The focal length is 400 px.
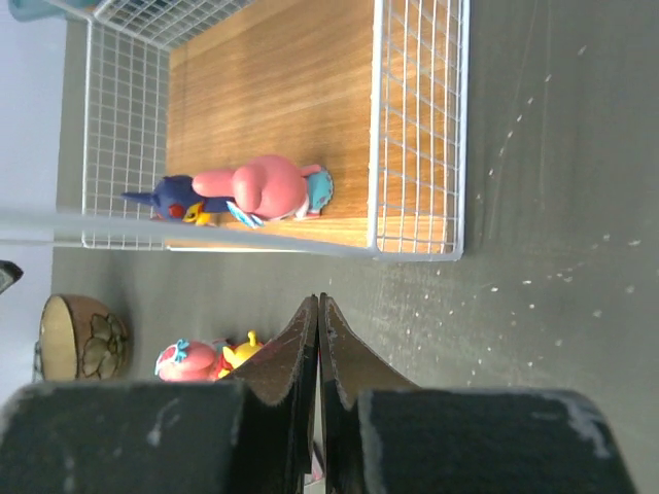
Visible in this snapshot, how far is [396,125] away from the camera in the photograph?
224 millimetres

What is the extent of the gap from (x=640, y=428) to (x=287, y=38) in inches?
11.71

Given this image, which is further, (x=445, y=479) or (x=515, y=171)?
(x=515, y=171)

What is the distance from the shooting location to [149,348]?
437 mm

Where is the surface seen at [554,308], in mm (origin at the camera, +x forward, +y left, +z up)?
(183, -103, -26)

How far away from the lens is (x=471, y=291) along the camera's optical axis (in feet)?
0.682

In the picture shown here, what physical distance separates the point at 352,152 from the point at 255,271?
13.0cm

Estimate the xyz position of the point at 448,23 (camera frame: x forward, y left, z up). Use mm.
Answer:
(203, -61, 116)

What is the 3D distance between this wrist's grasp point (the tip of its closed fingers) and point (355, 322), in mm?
112

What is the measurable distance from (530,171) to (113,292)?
489 millimetres

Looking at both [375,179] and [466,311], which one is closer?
[375,179]

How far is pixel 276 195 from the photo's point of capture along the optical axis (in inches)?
8.61

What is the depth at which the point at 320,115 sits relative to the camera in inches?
10.29

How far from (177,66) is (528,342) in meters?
0.378

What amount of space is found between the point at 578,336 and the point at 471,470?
17.8 centimetres

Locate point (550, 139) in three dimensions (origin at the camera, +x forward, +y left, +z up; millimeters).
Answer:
(184, -102, 51)

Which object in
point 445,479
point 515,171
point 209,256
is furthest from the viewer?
point 209,256

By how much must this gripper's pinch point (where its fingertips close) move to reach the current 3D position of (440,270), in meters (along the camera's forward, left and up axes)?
(0.070, -0.064, 0.009)

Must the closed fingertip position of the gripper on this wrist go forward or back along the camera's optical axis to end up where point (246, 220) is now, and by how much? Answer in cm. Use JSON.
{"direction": "forward", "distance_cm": 7.8}

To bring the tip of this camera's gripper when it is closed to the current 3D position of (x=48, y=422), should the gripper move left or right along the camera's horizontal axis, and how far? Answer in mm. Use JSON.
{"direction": "left", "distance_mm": 18}

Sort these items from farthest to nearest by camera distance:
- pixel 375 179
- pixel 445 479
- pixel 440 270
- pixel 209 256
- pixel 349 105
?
1. pixel 209 256
2. pixel 349 105
3. pixel 440 270
4. pixel 375 179
5. pixel 445 479

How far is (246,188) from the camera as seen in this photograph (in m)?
0.211

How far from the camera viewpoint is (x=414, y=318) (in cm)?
22.9

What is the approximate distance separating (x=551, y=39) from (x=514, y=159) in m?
0.055

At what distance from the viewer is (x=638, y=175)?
0.162 metres

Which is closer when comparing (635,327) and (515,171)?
(635,327)

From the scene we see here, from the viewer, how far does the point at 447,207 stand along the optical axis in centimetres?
20.6
